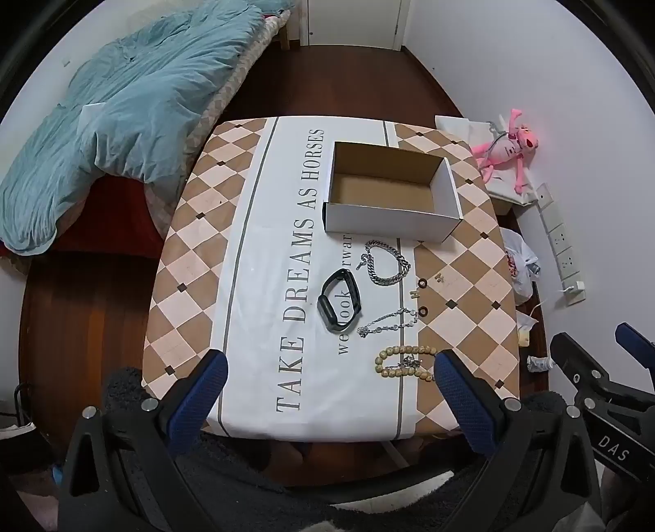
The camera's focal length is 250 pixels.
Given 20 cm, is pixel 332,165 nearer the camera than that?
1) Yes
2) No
2
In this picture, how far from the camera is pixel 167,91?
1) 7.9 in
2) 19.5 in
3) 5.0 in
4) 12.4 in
4
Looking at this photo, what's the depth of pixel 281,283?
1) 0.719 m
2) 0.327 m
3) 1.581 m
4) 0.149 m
2
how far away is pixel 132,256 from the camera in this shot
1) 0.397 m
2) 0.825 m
2
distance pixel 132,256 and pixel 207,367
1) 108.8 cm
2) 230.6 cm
1
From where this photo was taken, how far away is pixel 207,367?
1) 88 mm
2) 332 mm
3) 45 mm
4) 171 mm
1
